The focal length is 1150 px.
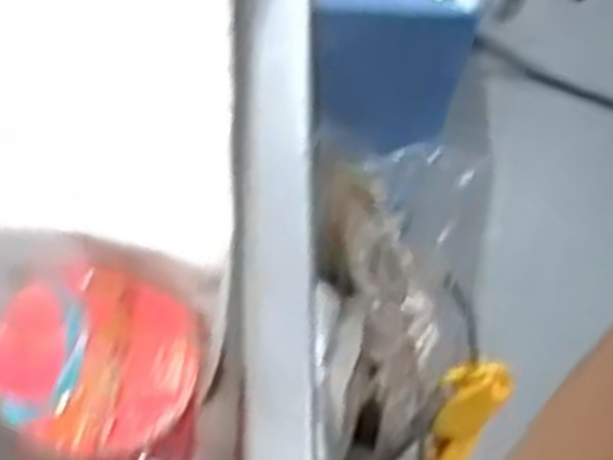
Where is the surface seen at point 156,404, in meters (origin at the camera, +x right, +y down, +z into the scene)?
(-0.058, 0.068, 0.443)

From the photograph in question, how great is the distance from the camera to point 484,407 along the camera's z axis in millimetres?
743

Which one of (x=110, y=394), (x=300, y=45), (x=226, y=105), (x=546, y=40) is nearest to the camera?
(x=110, y=394)

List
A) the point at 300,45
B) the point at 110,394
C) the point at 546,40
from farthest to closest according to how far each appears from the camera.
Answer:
the point at 546,40 → the point at 300,45 → the point at 110,394

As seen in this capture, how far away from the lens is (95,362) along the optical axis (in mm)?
449

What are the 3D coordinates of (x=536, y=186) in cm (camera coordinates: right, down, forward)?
(35.0, -6.7, 179.7)

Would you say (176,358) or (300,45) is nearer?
(176,358)

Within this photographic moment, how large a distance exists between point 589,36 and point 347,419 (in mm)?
1005

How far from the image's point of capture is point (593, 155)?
177.5 centimetres

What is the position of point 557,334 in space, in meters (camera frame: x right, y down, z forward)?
(0.396, 0.166, 1.860)

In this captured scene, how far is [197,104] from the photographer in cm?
49.1

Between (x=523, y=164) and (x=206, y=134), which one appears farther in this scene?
(x=523, y=164)

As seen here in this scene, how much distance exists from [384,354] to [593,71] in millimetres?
1035

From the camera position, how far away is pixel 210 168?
18.68 inches

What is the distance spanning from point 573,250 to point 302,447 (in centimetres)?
140.1

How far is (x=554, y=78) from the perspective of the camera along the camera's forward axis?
1.738 meters

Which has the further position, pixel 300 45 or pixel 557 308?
pixel 557 308

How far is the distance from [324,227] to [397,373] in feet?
0.504

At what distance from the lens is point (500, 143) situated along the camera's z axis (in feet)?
5.774

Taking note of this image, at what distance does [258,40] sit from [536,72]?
1.225 meters

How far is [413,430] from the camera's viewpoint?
744 millimetres

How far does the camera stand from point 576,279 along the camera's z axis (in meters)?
1.840

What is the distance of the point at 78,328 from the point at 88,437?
0.049 metres
